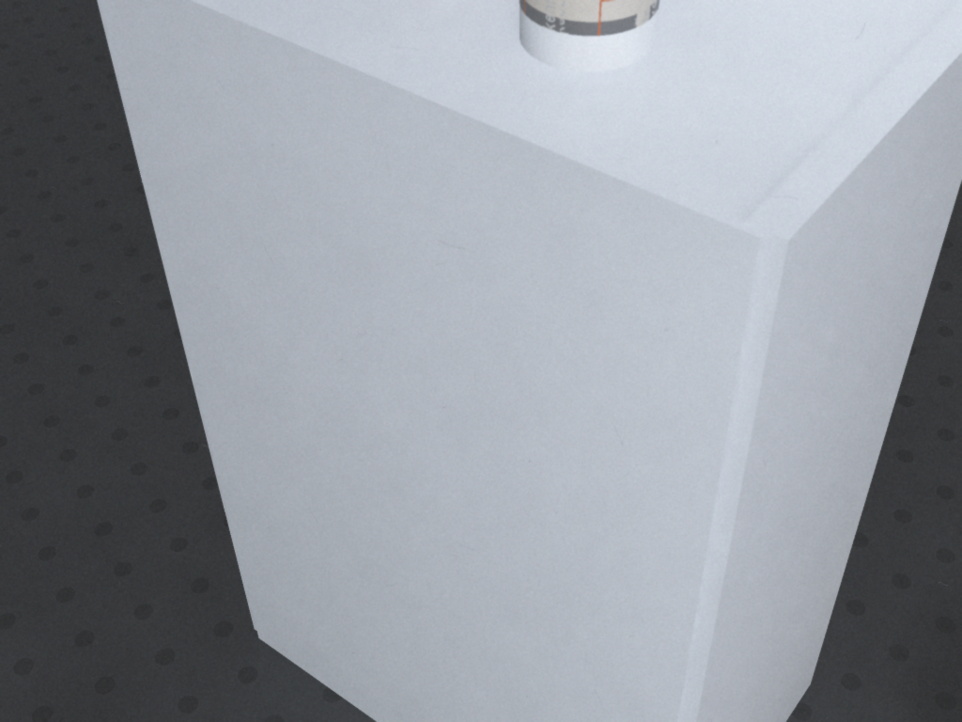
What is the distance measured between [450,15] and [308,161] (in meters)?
0.084

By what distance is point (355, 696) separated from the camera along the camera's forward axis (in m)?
0.858

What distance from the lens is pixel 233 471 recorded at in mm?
768

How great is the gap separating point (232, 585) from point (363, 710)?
0.147 metres

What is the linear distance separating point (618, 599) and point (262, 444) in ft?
0.784

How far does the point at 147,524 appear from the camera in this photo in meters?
0.984

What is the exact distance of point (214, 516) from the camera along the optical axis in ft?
3.243

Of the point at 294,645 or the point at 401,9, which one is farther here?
the point at 294,645

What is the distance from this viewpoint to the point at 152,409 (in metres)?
1.071

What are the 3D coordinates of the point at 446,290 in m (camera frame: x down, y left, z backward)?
(-0.029, 0.014, -0.527)

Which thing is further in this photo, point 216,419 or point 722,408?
point 216,419

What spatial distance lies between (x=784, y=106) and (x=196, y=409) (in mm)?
714

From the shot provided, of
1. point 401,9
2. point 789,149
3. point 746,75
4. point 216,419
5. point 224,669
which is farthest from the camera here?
point 224,669

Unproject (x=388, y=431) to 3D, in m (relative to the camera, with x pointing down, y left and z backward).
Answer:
(0.034, 0.045, -0.624)

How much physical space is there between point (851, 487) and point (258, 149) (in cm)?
35.7

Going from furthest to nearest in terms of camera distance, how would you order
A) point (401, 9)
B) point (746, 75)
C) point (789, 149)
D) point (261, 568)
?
point (261, 568)
point (401, 9)
point (746, 75)
point (789, 149)

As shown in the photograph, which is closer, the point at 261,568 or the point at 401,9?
the point at 401,9

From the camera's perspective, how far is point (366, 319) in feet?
1.896

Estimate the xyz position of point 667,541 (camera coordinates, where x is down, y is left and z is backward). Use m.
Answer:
(0.075, -0.077, -0.533)

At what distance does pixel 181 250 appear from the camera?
64.9cm

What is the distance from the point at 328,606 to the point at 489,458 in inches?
10.31

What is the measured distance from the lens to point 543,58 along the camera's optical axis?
48.1cm

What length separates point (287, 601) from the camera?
0.835 meters
